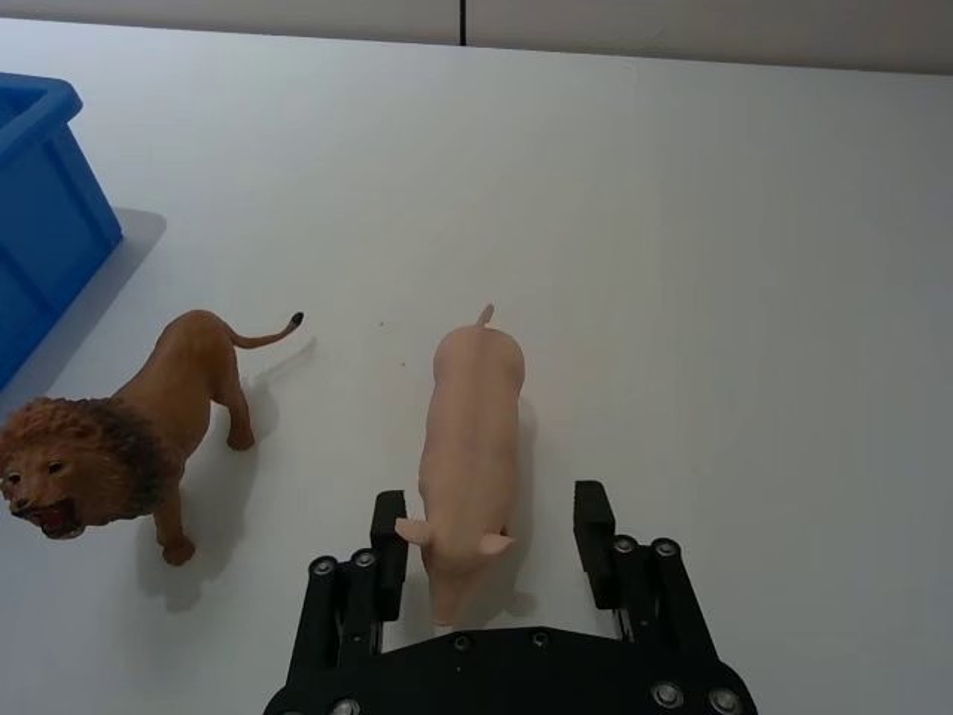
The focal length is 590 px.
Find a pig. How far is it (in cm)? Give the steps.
Position in the image: (472, 431)
Edges: (421, 455), (517, 476)
Apparent size = √((517 - 421)² + (476 - 455)²) = 98 px
Actual size ≈ 2.9 cm
Depth = focal length × actual size / apparent size = 590 × 2.9 / 98 = 17.5 cm
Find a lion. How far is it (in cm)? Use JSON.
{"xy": [128, 431], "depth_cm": 14.7}
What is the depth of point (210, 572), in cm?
18.3
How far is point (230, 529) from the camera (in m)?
0.193
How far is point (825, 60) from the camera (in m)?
0.417
